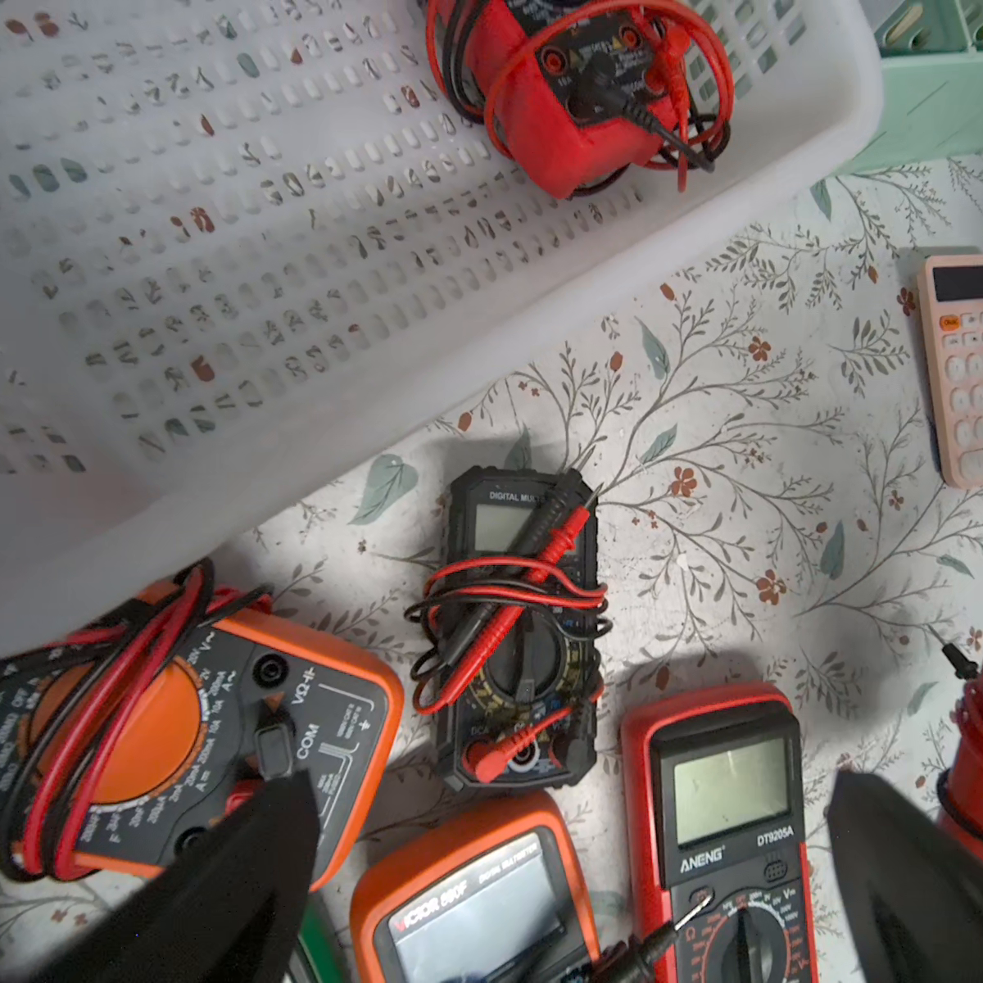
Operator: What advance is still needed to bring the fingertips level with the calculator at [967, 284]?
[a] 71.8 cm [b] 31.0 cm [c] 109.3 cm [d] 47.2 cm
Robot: [b]
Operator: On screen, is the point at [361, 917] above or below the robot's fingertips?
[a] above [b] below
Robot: [b]
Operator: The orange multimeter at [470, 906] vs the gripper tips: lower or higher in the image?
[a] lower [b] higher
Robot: [a]
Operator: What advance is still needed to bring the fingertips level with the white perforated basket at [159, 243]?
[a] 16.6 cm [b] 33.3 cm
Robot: [a]
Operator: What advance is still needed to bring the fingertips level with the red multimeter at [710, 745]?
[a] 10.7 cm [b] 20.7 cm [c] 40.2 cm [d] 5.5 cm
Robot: [a]
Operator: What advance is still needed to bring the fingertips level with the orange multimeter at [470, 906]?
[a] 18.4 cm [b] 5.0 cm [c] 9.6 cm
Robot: [b]
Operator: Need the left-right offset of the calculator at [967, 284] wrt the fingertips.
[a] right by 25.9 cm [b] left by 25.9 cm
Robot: [a]
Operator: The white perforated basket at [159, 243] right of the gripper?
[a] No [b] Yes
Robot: [a]
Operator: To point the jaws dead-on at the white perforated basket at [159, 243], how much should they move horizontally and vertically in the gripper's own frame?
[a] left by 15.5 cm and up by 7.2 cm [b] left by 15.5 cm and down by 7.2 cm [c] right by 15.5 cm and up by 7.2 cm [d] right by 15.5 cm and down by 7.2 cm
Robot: [a]
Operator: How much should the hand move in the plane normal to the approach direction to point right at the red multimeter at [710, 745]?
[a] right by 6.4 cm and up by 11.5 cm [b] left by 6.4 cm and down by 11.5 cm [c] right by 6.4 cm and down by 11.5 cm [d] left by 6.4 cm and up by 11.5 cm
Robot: [c]
